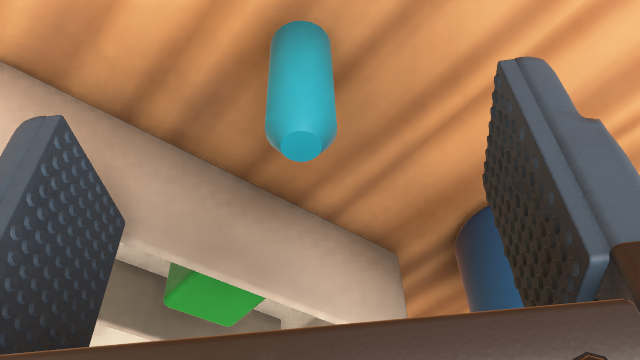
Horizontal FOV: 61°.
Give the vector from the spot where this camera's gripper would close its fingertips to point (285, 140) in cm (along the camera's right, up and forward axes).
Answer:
(-0.1, 0.2, -0.2)

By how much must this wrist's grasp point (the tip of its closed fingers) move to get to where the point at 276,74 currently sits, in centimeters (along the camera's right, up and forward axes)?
(-0.4, 2.0, 1.0)

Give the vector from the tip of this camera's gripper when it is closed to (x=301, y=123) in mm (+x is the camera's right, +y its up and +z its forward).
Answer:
(3, 6, -3)

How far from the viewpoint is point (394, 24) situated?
0.515 feet

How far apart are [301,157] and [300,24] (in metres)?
0.044

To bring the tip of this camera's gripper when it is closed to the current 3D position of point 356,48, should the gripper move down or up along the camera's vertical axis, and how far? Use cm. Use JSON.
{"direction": "up", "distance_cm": 3.2}

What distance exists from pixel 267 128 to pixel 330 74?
0.025 meters

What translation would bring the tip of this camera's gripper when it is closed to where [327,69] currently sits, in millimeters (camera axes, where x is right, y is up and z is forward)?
(10, 22, 13)

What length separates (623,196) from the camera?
0.084 metres

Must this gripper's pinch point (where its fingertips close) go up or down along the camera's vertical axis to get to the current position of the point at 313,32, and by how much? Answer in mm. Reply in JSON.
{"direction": "up", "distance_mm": 34}

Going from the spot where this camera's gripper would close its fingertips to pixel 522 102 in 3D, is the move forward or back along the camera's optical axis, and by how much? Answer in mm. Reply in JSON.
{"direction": "back", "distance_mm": 28}

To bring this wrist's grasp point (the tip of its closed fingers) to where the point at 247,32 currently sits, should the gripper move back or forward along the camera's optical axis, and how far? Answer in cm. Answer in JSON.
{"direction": "forward", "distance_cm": 2.7}

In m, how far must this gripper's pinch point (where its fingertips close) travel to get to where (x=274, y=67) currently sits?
0.027

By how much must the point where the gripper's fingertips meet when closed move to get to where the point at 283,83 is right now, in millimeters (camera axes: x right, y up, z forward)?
(-1, 17, 5)

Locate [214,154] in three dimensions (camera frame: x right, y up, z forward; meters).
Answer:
(-0.037, 0.009, 0.191)

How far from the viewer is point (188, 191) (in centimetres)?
17.7

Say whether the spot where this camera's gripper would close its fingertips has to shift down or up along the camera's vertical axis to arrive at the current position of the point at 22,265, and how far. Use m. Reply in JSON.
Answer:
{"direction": "down", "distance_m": 0.023}

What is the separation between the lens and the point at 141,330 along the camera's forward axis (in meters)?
0.214

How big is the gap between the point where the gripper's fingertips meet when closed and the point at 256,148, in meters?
0.060

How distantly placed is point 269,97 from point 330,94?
1.5cm
